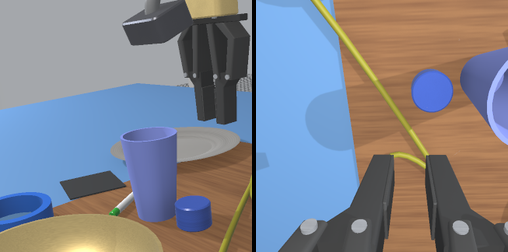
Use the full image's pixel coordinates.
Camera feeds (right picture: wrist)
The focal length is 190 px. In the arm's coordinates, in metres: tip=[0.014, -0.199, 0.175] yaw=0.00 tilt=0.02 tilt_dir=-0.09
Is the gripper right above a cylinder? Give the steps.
Cylinder: at (431, 90)
Spot straight below the gripper: (408, 109)
Gap right in the picture: about 0.021 m
Gap up in the picture: about 0.026 m
Picture right, in the arm's axes = (cos(yaw), sin(yaw)) = (cos(0.00), sin(0.00)) = (1.000, 0.000)
Picture up, in the arm's axes = (-sin(yaw), cos(yaw)) = (0.000, 1.000)
Move = gap right * picture right + gap up * picture up = 0.021 * (1.000, 0.000) + 0.026 * (0.000, 1.000) = (0.021, 0.026) m
New position = tip + move = (0.014, -0.199) + (0.021, 0.026) = (0.035, -0.173) m
Distance to move = sqrt(0.021^2 + 0.026^2) = 0.033 m
Lined up (within 0.02 m)? 0.033 >= 0.02, so no
